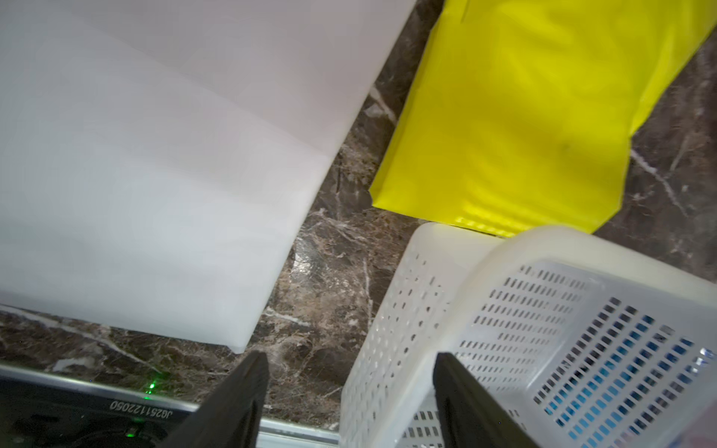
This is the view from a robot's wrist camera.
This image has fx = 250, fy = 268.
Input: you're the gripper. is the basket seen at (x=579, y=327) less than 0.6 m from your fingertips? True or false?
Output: True
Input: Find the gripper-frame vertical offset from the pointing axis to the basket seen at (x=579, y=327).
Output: Down by 0.152 m
